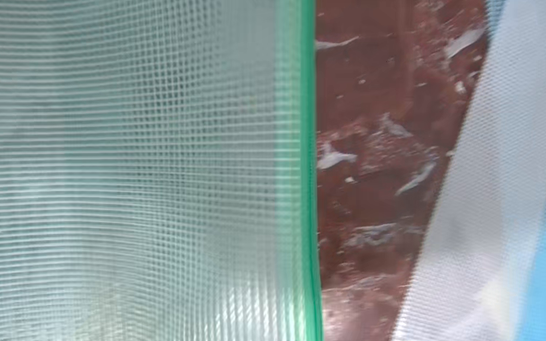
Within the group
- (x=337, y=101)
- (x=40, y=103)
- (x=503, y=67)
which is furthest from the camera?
(x=503, y=67)

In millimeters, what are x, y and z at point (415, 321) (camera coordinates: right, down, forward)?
(97, 96, 237)

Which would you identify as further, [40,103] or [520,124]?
[520,124]

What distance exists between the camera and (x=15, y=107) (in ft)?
0.579

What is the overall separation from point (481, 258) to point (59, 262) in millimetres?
261

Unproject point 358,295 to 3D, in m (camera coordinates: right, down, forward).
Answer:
(0.055, 0.075, 0.227)

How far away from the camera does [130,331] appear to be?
0.635 feet

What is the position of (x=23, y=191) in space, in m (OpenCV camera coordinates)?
(-0.118, 0.010, 0.179)

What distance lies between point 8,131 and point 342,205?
0.174 metres

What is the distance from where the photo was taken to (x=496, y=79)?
241mm

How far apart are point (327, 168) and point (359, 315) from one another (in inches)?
3.59

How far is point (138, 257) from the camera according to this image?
0.192 meters

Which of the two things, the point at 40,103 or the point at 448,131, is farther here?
the point at 448,131

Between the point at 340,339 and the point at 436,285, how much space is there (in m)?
0.075

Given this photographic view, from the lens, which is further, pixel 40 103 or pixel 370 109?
pixel 370 109

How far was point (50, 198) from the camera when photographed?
0.181m

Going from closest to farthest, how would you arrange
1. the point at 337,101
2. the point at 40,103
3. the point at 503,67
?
the point at 40,103
the point at 337,101
the point at 503,67

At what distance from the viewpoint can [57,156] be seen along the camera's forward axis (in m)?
0.181

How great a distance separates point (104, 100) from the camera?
0.185m

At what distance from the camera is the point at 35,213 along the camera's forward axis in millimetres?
180

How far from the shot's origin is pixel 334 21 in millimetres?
212

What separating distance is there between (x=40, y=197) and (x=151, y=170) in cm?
5.2

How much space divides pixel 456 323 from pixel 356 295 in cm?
8.3
